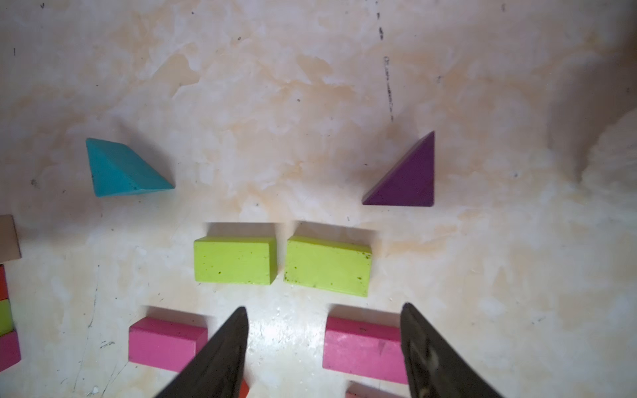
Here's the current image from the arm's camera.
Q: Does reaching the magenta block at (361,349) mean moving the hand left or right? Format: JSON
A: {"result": "right"}
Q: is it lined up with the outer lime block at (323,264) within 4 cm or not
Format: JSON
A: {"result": true}
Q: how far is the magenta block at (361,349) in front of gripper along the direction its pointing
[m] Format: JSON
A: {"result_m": 0.031}
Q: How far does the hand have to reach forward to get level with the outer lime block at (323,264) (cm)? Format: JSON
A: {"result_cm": 5.6}
